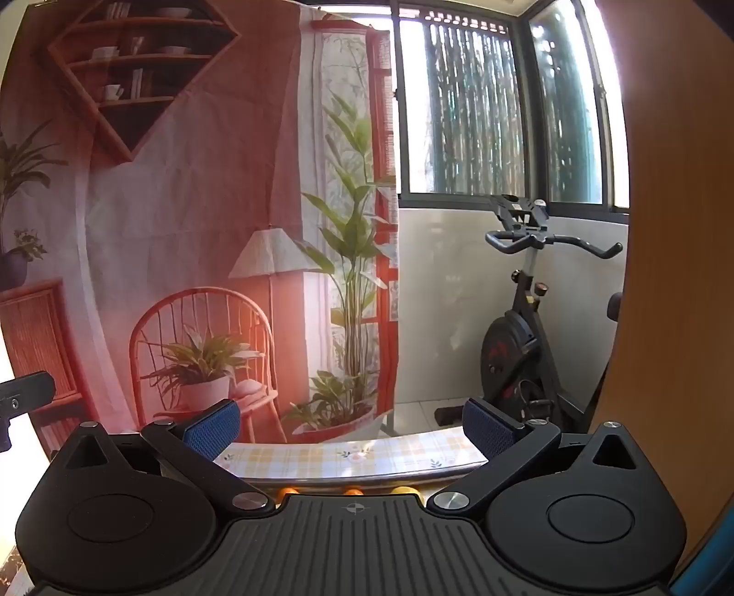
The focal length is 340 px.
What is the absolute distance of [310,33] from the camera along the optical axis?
771 mm

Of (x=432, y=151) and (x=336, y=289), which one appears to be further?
(x=432, y=151)

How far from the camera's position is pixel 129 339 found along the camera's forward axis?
0.71 m

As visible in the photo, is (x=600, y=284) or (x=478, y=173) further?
(x=478, y=173)

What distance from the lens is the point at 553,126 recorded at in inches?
53.14

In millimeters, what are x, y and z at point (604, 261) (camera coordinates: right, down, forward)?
(972, -229, 1039)

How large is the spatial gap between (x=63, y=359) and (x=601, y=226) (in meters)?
1.77

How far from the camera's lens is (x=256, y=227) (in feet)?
2.79

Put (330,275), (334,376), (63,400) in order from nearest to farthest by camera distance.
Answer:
(63,400) < (330,275) < (334,376)

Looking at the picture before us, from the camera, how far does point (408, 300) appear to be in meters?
1.58

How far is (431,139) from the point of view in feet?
5.06

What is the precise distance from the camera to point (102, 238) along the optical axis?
616 mm

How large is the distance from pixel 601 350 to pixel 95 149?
5.677ft

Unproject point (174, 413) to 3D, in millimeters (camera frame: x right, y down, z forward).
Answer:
(-485, 252, 821)

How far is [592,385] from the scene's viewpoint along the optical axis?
1.10 m

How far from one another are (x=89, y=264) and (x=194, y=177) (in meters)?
0.33

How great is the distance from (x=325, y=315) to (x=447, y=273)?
77.5 cm

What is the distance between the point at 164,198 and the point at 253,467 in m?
0.64

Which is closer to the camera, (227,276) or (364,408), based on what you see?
(227,276)

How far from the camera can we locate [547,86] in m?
1.30

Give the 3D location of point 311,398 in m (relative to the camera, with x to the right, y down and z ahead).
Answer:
(-0.134, 0.254, 1.104)

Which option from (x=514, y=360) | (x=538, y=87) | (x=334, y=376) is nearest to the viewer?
(x=334, y=376)

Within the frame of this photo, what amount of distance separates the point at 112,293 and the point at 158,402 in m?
0.31
